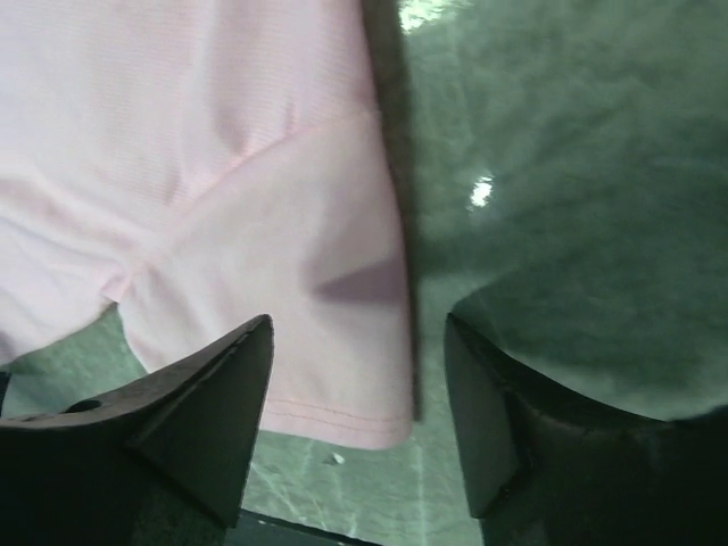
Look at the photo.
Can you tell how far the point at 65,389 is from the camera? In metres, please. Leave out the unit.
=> 0.397
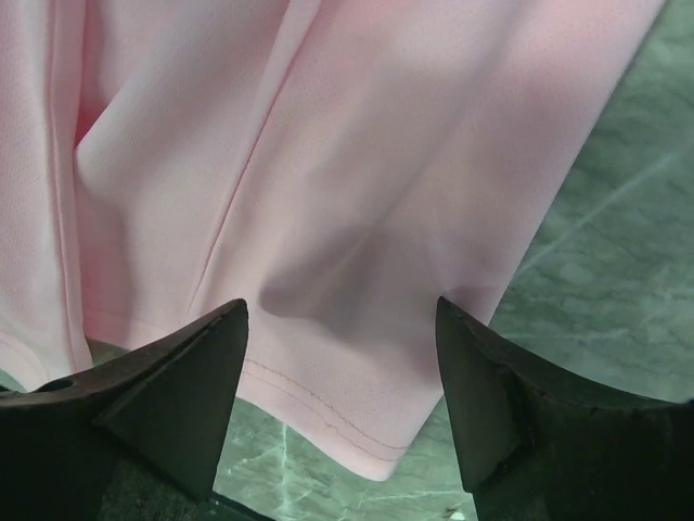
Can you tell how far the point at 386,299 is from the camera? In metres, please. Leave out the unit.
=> 0.151
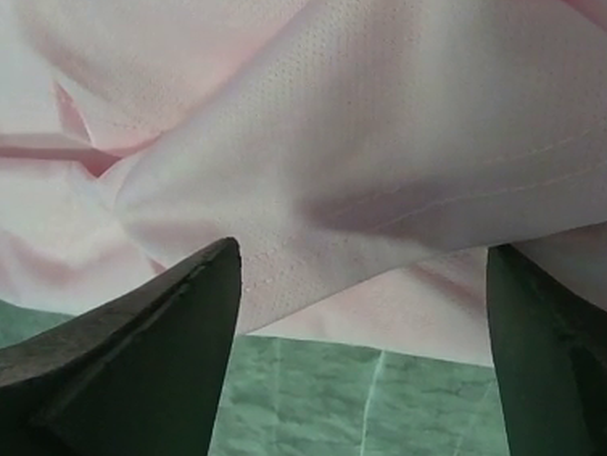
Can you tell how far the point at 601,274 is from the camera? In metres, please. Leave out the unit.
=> 0.126
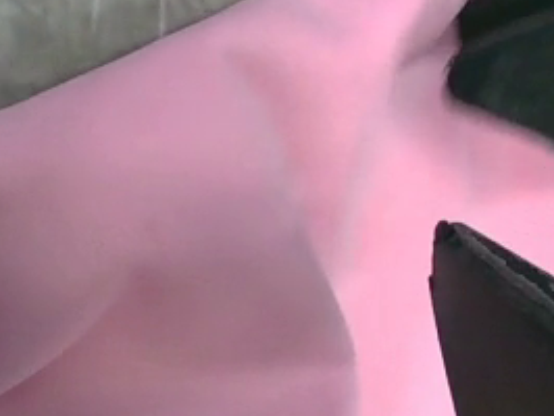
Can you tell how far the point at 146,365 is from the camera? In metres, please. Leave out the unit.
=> 0.182
